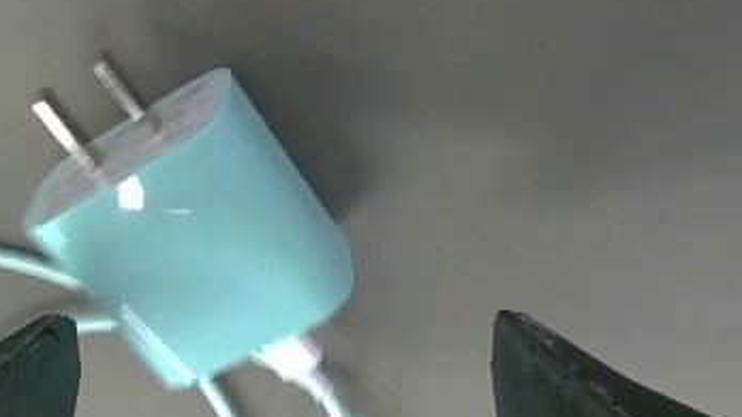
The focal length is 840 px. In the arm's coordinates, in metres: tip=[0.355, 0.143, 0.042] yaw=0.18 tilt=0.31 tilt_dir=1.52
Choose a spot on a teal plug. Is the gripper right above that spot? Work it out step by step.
Teal plug: at (182, 219)
Where the gripper would land: (281, 333)
Offset right in the image ≈ -0.016 m
Offset up in the image ≈ 0.025 m
Image right, in the arm's axes = (cos(yaw), sin(yaw)) = (cos(0.18), sin(0.18)) = (0.984, 0.179)
Image up, in the arm's axes = (-sin(yaw), cos(yaw)) = (-0.179, 0.984)
Move = offset right · image right + offset up · image up = -0.016 · (0.984, 0.179) + 0.025 · (-0.179, 0.984) = (-0.020, 0.022) m
Target = tip + move = (0.355, 0.143) + (-0.020, 0.022) = (0.335, 0.165) m
Length of the move = √((-0.020)² + 0.022²) = 0.030 m
Lined up (within 0.02 m)? 0.030 ≥ 0.02, so no
